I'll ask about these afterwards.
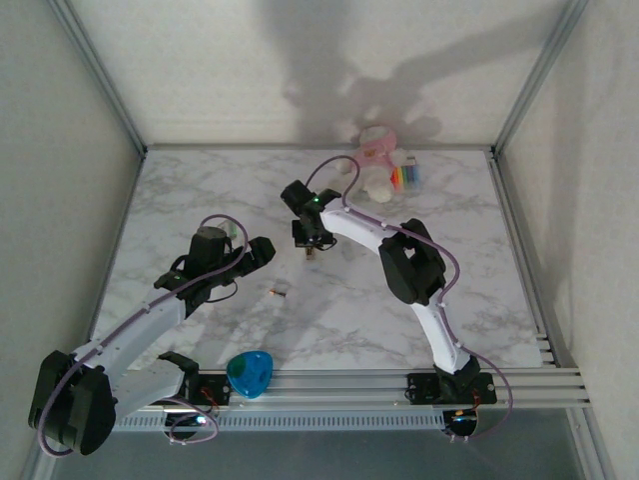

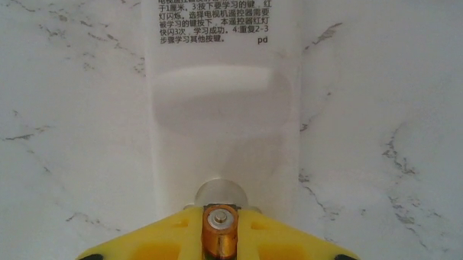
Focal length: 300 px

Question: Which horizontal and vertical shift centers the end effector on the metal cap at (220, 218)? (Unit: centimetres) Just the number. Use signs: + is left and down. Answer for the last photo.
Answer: (+0.0, -1.0)

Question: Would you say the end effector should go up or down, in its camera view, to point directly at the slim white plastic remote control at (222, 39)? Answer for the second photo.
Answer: up

